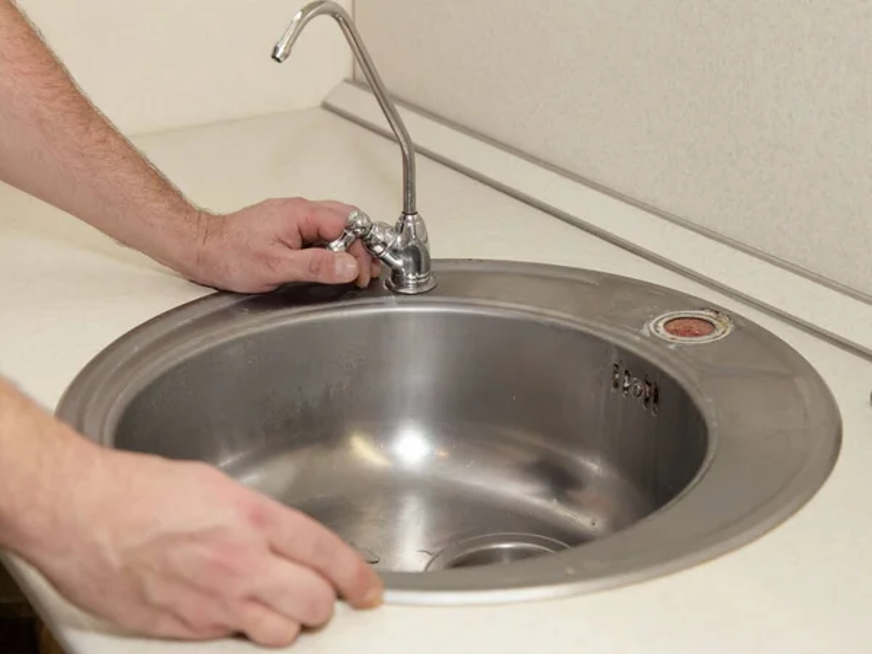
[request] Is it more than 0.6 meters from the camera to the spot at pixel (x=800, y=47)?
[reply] Yes.
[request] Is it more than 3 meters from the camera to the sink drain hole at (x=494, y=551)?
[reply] No.
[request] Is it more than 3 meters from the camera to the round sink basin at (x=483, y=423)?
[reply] No.
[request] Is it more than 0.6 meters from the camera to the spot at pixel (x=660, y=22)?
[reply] Yes.
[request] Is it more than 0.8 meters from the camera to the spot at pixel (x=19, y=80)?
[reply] Yes.
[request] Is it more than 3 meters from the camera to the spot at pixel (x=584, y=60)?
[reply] No.
